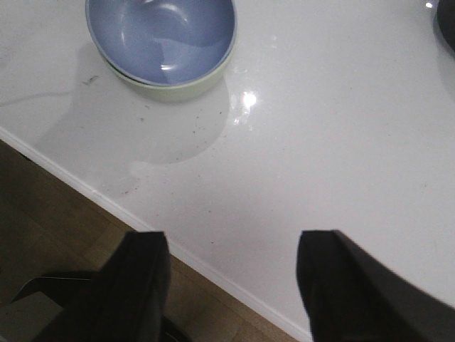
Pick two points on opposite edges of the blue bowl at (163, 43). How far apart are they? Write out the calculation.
Physical span ~ 12.5 cm
Opposite edges: (94, 43), (233, 43)
Span in pixels = 233 - 94 = 139 px
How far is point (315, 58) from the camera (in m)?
0.401
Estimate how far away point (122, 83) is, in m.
0.379
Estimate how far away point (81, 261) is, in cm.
101.1
